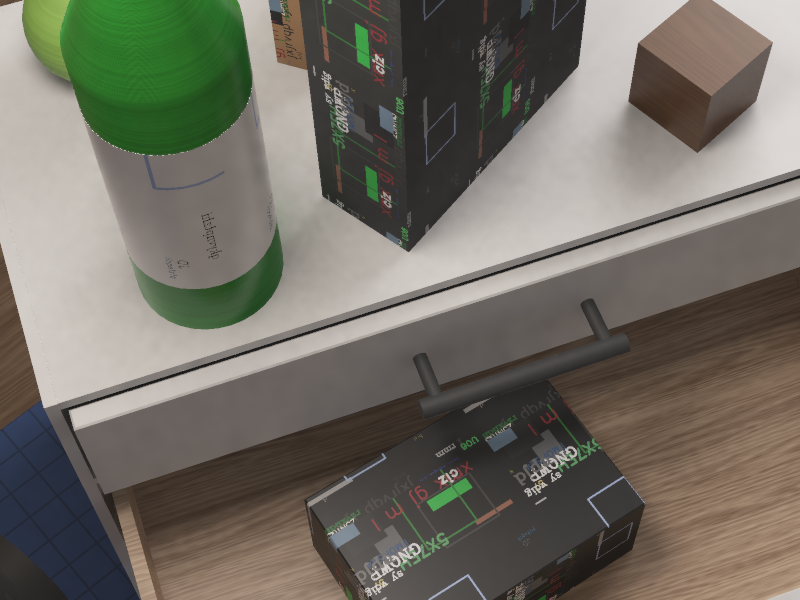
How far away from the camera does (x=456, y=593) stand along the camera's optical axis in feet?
2.68

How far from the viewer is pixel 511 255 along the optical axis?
2.607 feet

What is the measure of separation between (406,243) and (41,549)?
55.9cm

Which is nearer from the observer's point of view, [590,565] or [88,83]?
[88,83]

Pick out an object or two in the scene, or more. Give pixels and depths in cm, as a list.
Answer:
- cube [698, 71]: 79.0 cm

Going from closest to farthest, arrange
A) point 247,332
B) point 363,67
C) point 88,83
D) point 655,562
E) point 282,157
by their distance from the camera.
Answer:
1. point 88,83
2. point 363,67
3. point 247,332
4. point 282,157
5. point 655,562

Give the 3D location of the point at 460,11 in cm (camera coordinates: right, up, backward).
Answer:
(2.7, 12.8, -68.4)

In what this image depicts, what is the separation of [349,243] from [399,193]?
5.8 cm

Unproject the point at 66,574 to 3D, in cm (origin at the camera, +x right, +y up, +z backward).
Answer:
(-26.1, -21.5, -120.3)

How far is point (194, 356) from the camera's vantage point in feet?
2.52

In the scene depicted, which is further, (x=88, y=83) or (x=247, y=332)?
(x=247, y=332)

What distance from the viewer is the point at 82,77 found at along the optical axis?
620mm

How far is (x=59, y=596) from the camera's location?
105.2 cm

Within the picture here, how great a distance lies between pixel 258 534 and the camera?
912mm

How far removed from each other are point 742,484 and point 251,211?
1.233 ft

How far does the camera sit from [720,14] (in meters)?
0.81

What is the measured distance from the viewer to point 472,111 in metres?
0.76

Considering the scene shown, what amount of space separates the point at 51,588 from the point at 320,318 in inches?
14.94
